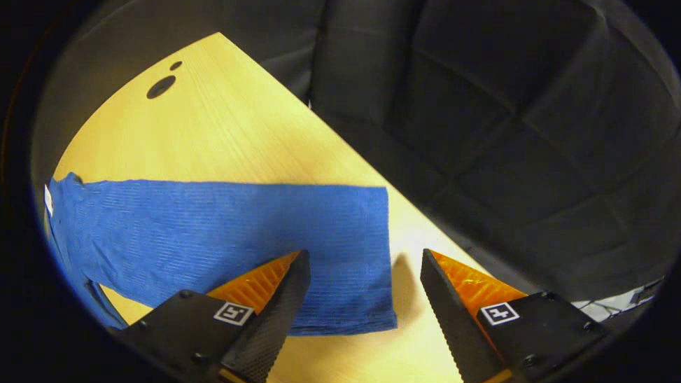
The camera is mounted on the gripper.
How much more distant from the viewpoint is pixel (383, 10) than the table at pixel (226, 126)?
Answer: 22.4 centimeters
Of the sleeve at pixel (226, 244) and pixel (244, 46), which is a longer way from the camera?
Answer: pixel (244, 46)
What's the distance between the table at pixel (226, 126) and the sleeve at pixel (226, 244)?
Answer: 11.6 centimeters
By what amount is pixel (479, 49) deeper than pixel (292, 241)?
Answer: 19.5 centimeters
